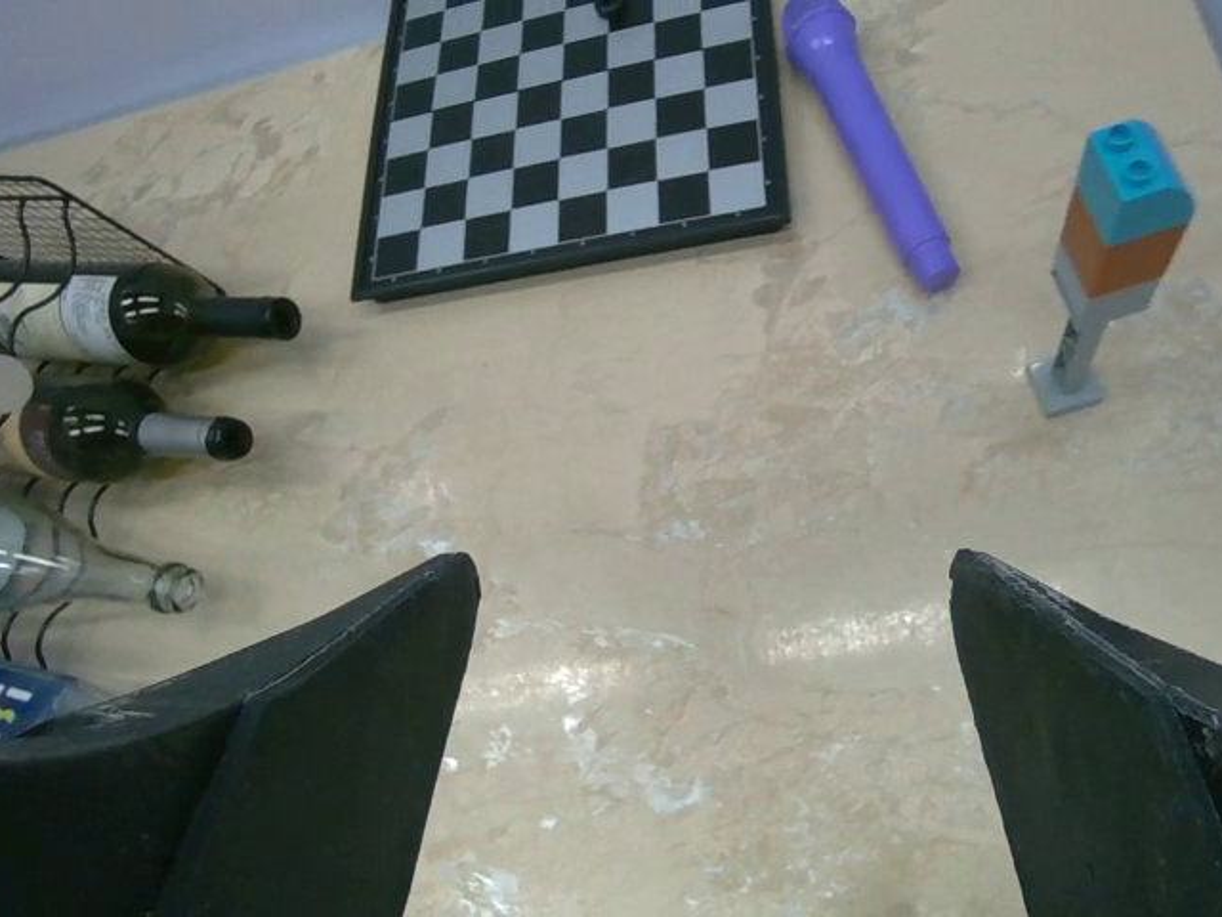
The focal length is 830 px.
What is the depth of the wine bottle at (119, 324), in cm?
56.8
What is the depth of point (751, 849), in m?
0.43
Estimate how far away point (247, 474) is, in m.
0.59
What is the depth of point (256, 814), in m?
0.08
